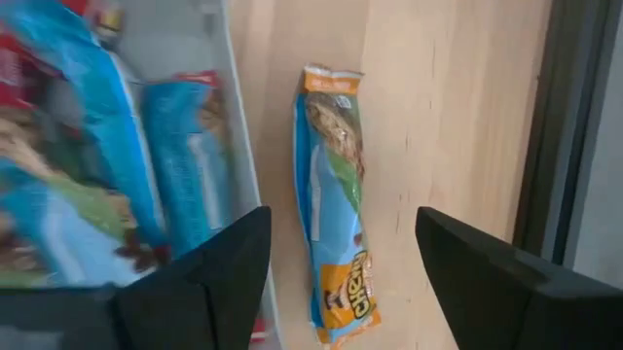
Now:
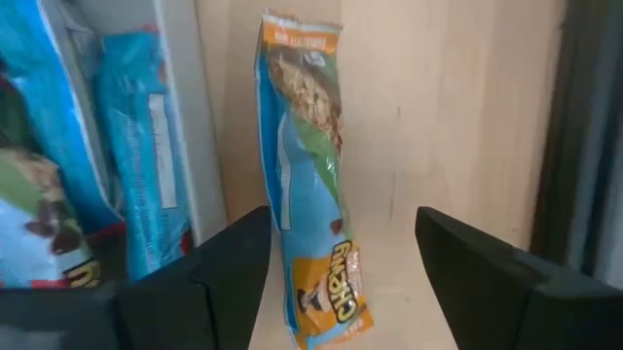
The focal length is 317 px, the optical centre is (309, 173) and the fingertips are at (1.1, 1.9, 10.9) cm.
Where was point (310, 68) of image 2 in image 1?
[340, 111]
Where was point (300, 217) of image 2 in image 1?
[327, 230]
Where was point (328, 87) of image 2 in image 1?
[354, 127]
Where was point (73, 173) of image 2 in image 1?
[139, 204]
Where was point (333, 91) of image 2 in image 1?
[357, 129]
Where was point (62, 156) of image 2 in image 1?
[127, 189]
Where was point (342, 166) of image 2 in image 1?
[364, 192]
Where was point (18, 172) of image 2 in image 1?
[106, 205]
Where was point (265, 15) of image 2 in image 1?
[306, 66]
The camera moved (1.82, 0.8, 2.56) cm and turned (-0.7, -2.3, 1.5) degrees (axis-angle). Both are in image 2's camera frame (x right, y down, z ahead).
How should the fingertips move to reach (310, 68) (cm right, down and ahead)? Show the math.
Same point in image 1: (340, 111)
Lens distortion: small
Corrected for the turn = (340, 111) rotated by (0.7, 2.3, -1.5) degrees = (351, 106)
Parallax in x = 351 − 310 = 41 px
Pixels from centre = 351 − 309 = 42 px
Depth = (focal length × move right − pixels from centre × move ahead) ÷ parallax = (317 × 1.82 − 42 × 2.56) ÷ 41 = (576.94 − 107.52) ÷ 41 = 469.42 ÷ 41 = 11.4 cm
Right of the camera = (x − centre x) × depth ÷ focal length = (310 − 309) × 11.4 ÷ 317 = 0.0 cm
Down from the camera = (y − centre y) × depth ÷ focal length = (68 − 173) × 11.4 ÷ 317 = -3.8 cm
From the fingertips = (right, down, depth) − fingertips = (0.0, -3.8, 11.4) − (1.1, 1.9, 10.9) = (-1.1, -5.7, 0.5) cm
Between the fingers? no
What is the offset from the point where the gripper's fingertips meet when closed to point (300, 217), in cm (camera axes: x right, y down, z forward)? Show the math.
Same point in image 1: (327, 230)
Lens distortion: small
Corrected for the turn = (327, 230) rotated by (0.7, 2.3, -1.5) degrees = (341, 226)
Parallax in x = 341 − 300 = 41 px
Pixels from centre = 341 − 309 = 32 px
Depth = (focal length × move right − pixels from centre × move ahead) ÷ parallax = (317 × 1.82 − 32 × 2.56) ÷ 41 = (576.94 − 81.92) ÷ 41 = 495.02 ÷ 41 = 12.1 cm
Right of the camera = (x − centre x) × depth ÷ focal length = (300 − 309) × 12.1 ÷ 317 = -0.3 cm
Down from the camera = (y − centre y) × depth ÷ focal length = (217 − 173) × 12.1 ÷ 317 = 1.7 cm
From the fingertips = (right, down, depth) − fingertips = (-0.3, 1.7, 12.1) − (1.1, 1.9, 10.9) = (-1.4, -0.2, 1.2) cm
Between the fingers? maybe
